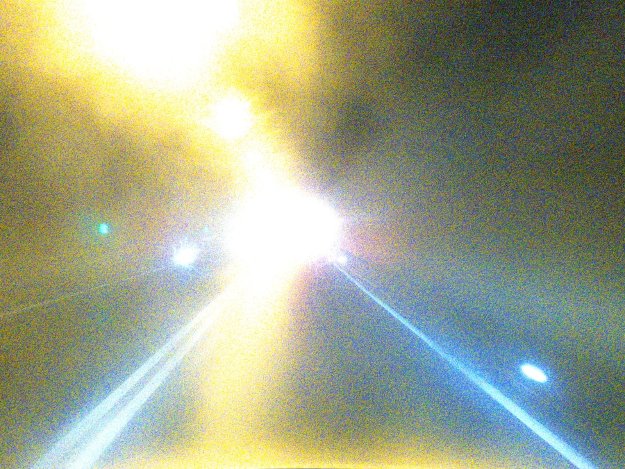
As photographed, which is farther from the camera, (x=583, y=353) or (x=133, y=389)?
(x=583, y=353)

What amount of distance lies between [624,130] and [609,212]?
0.93 meters

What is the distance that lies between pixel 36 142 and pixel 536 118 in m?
12.3

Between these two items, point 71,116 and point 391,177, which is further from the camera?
point 391,177

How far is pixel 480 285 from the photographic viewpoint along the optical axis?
1179 cm

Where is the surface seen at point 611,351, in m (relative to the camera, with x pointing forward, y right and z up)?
(7.11, 3.35, -1.25)

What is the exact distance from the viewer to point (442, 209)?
1594 centimetres

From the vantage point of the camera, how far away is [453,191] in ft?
47.1

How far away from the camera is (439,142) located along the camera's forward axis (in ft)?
50.9

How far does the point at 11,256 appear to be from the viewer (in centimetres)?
1470

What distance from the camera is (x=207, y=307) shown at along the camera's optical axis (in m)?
12.2

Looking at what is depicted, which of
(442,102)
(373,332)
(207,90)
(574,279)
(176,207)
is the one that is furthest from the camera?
(176,207)

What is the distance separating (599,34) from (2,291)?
12406 millimetres

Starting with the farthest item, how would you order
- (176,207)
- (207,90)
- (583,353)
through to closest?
(176,207) → (207,90) → (583,353)

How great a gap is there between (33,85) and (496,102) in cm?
1038

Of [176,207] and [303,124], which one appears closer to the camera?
[303,124]

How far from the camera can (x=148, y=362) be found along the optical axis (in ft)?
23.6

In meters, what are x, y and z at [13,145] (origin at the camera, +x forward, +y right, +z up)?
(14.77, -7.06, 1.99)

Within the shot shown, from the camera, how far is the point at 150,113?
1951 cm

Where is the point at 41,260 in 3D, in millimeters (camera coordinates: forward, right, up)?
(16467, -7118, -638)

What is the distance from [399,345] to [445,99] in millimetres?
6797

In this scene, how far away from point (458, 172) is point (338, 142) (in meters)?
13.1

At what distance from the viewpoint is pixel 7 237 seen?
14394 millimetres
